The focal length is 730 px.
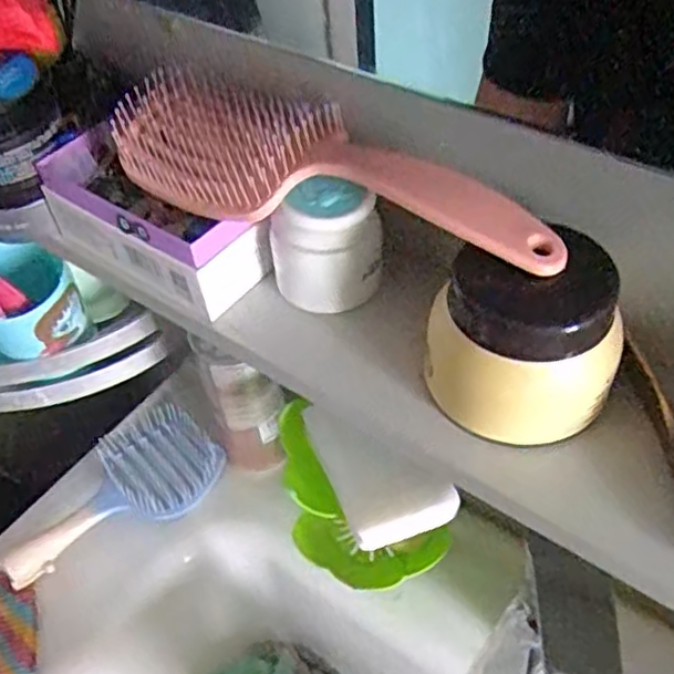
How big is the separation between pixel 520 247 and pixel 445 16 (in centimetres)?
97.5

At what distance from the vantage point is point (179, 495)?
1.937 ft

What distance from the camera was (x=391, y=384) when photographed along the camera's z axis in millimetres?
343

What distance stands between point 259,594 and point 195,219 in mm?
350

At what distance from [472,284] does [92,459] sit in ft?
1.433

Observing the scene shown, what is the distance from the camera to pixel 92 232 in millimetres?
398

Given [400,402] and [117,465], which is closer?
[400,402]

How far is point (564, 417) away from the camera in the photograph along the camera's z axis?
1.002 feet

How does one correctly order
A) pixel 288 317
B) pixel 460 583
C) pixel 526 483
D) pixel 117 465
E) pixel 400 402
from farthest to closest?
1. pixel 117 465
2. pixel 460 583
3. pixel 288 317
4. pixel 400 402
5. pixel 526 483

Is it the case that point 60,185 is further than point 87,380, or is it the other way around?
point 87,380

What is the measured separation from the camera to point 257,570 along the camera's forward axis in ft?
1.911

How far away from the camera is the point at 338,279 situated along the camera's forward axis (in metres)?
0.360

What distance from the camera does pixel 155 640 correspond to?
0.560m

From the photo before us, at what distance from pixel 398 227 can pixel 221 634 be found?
1.276ft

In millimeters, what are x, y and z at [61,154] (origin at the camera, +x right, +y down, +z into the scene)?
(-152, -101, 402)

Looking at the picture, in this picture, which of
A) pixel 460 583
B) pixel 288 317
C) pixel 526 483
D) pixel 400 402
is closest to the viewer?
pixel 526 483

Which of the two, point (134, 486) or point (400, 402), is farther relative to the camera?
point (134, 486)

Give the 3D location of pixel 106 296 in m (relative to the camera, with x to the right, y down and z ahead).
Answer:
(-0.198, -0.035, 0.623)

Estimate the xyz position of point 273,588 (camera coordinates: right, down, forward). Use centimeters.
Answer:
(-5.1, 20.5, 58.6)

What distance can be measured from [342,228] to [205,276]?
72 mm

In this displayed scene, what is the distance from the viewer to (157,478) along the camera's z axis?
60.0 centimetres

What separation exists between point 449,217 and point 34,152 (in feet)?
0.777

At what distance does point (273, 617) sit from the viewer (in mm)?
590
